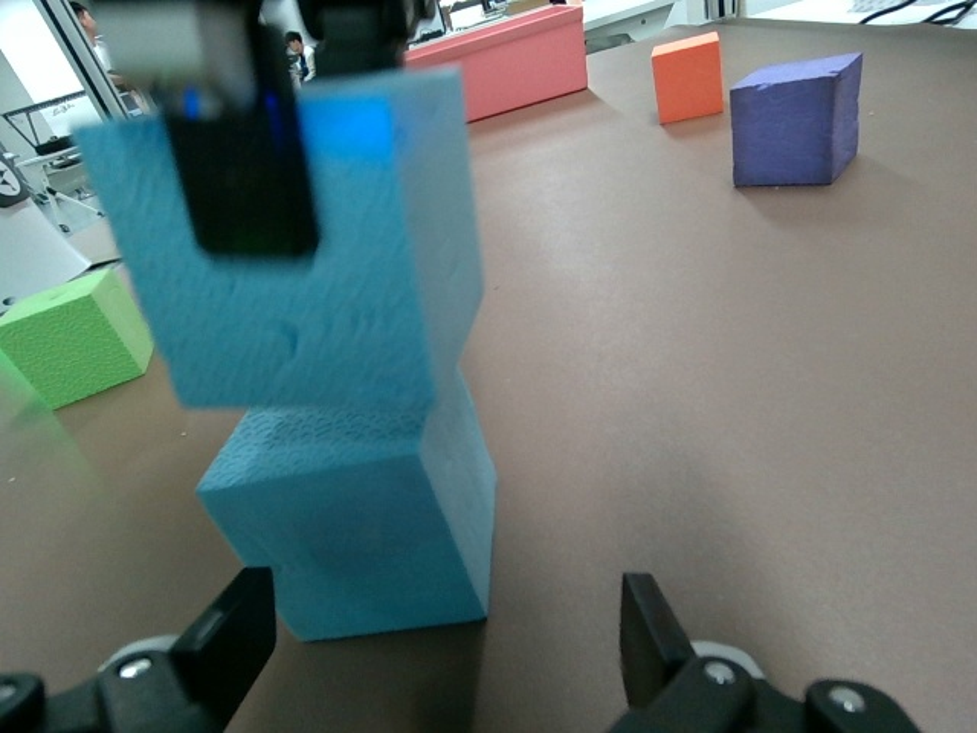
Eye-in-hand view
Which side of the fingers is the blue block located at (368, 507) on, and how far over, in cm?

Something like 2.0cm to the left.

